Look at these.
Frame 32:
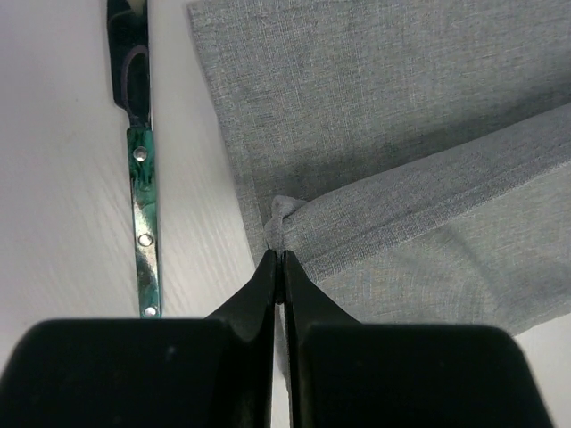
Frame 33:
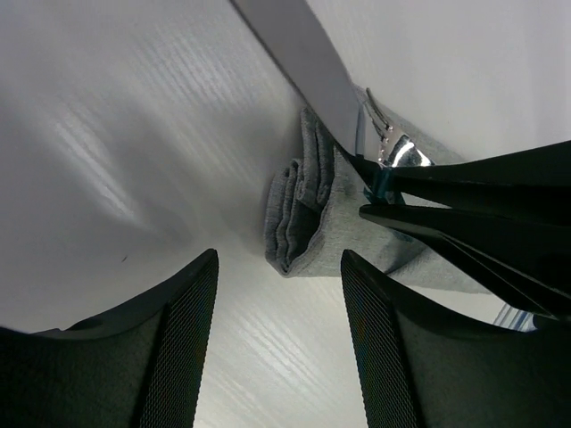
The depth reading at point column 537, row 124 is 33.4 cm.
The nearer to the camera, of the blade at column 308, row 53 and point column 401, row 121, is the blade at column 308, row 53.
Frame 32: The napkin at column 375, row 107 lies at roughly 19.5 cm from the camera.
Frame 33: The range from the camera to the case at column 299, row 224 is 15.9 cm.
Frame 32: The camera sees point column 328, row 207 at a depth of 16.6 cm.
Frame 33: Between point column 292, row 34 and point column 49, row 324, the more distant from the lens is point column 292, row 34.
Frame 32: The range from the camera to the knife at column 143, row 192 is 17.8 cm.
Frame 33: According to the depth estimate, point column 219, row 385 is 17.7 cm from the camera.
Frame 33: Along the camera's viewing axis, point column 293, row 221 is 15.7 cm out.
